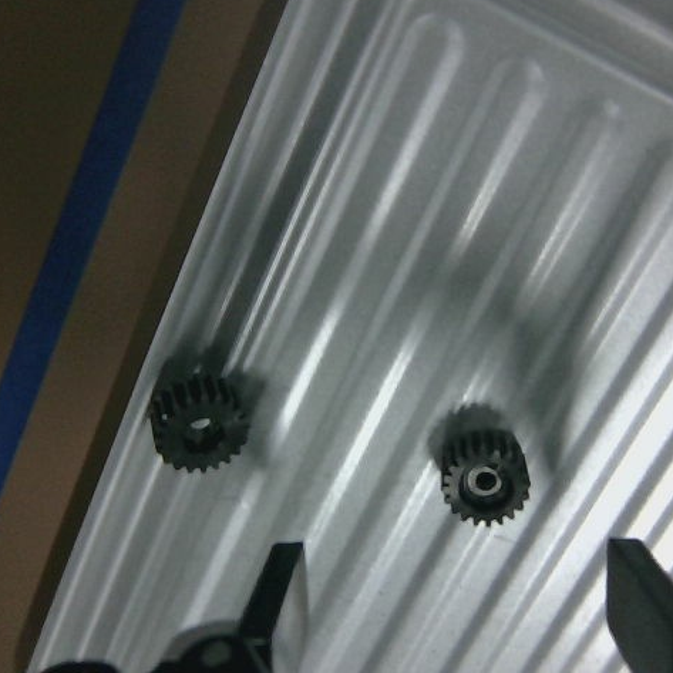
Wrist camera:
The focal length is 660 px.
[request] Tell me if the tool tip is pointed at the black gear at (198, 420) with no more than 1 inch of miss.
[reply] no
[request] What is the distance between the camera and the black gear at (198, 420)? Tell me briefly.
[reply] That's 6 inches.
